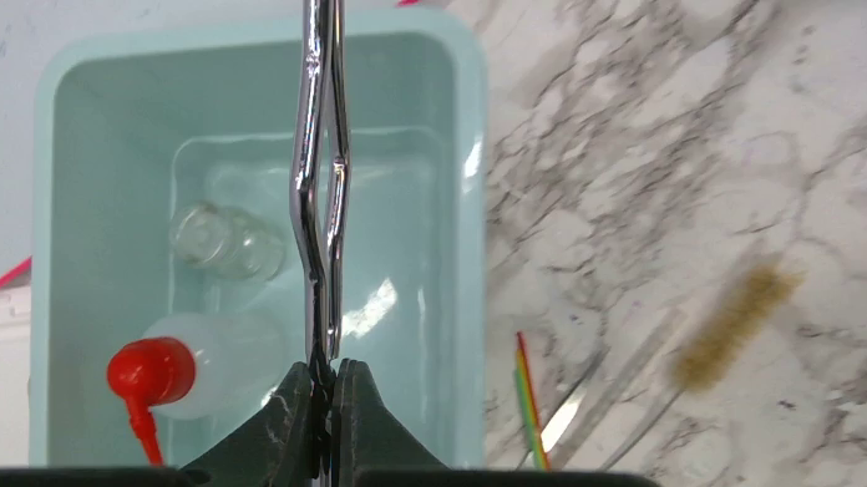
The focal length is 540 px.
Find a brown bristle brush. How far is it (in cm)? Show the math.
Position in the image: (765, 287)
Edge pixels: (681, 386), (779, 269)
Apparent size = √((779 - 681)² + (386 - 269)²) = 153 px
Actual size ≈ 9.3 cm
Depth = focal length · actual size / apparent size = 540 · 9.3 / 153 = 32.8 cm
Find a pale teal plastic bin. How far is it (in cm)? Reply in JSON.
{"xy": [167, 105], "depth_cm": 30.0}
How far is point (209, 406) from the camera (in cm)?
29.0
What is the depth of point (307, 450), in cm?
8.5
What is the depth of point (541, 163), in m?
0.36
